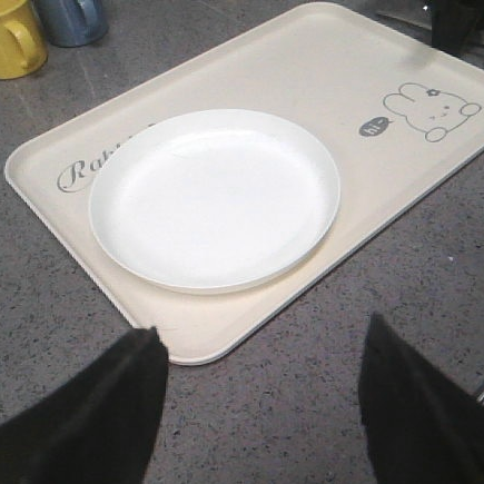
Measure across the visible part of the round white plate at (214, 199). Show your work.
Real size: about 18.1 cm
Opposite edges: (90, 200), (338, 200)
Size in the image = 338 - 90 = 248 px
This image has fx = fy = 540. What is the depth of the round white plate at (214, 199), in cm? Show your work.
Depth = focal length * real size / size in the image = 540 * 18.1 / 248 = 39.4 cm
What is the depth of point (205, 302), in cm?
35.9
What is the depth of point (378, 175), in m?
0.426
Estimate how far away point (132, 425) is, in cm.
9.9
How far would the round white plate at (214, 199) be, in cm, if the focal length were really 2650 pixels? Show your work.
Depth = focal length * real size / size in the image = 2650 * 18.1 / 248 = 193.4 cm
